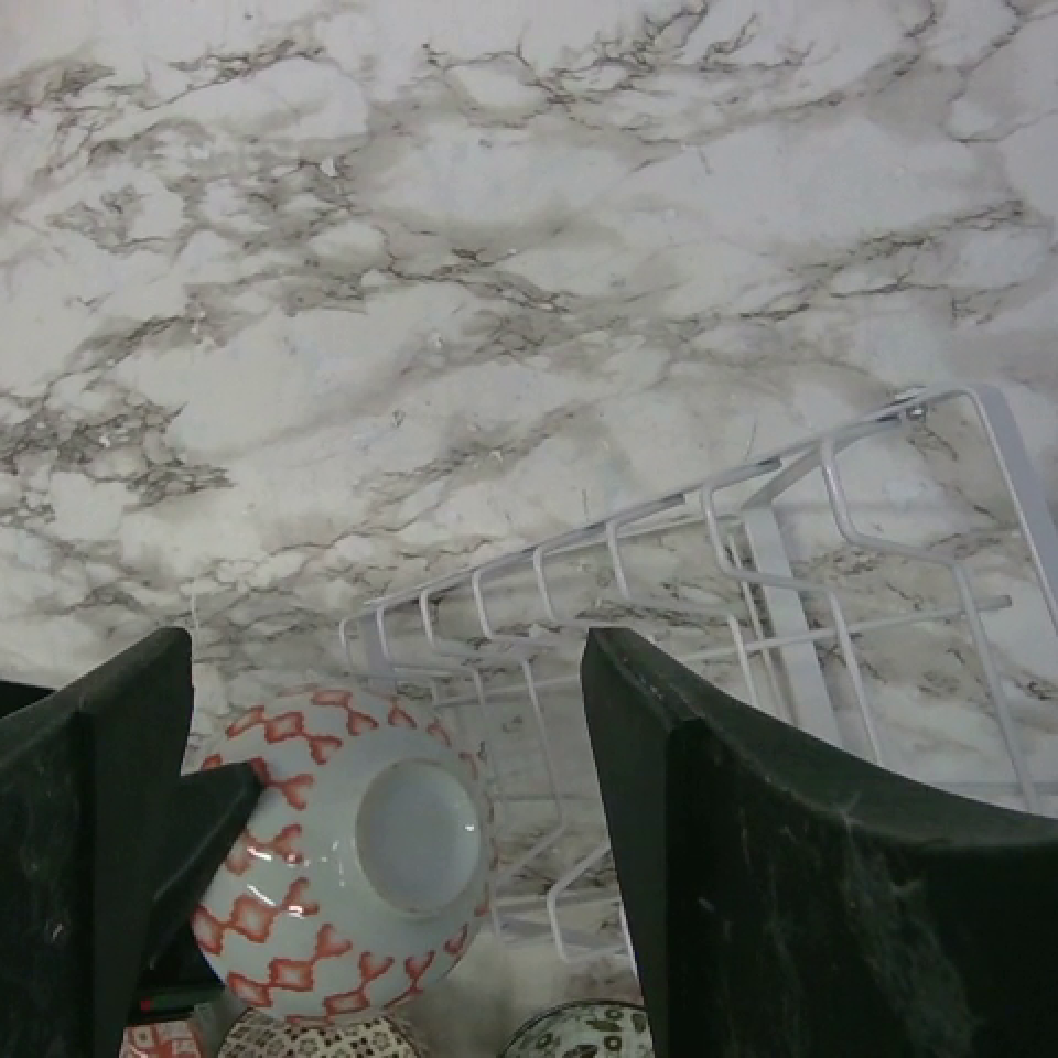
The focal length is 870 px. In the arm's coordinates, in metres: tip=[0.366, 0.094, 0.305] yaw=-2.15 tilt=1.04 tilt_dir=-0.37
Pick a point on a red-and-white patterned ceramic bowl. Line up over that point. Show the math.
Red-and-white patterned ceramic bowl: pixel (347, 902)
Going straight down, the gripper lands at: (593, 640)
Error right in the picture ≈ -0.052 m
Error up in the picture ≈ -0.077 m
Picture right, in the arm's axes = (cos(yaw), sin(yaw)) = (cos(-2.15), sin(-2.15)) = (-0.547, -0.837)
Picture up, in the arm's axes = (-sin(yaw), cos(yaw)) = (0.837, -0.547)
Move = error right × picture right + error up × picture up = -0.052 × (-0.547, -0.837) + (-0.077) × (0.837, -0.547) = (-0.036, 0.086) m
New position = tip + move = (0.366, 0.094) + (-0.036, 0.086) = (0.330, 0.180) m
Distance to move = √((-0.036)² + 0.086²) = 0.093 m
Lined up already (within 0.02 m)? 0.093 ≥ 0.02, so no
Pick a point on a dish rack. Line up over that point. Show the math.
Dish rack: pixel (867, 583)
Going straight down, the gripper lands at: (593, 640)
Error right in the picture ≈ 0.124 m
Error up in the picture ≈ 0.025 m
Picture right, in the arm's axes = (cos(yaw), sin(yaw)) = (cos(-2.15), sin(-2.15)) = (-0.547, -0.837)
Picture up, in the arm's axes = (-sin(yaw), cos(yaw)) = (0.837, -0.547)
Move = error right × picture right + error up × picture up = 0.124 × (-0.547, -0.837) + 0.025 × (0.837, -0.547) = (-0.047, -0.117) m
New position = tip + move = (0.366, 0.094) + (-0.047, -0.117) = (0.319, -0.023) m
Distance to move = √((-0.047)² + (-0.117)²) = 0.126 m
Lined up already (within 0.02 m)? 0.126 ≥ 0.02, so no
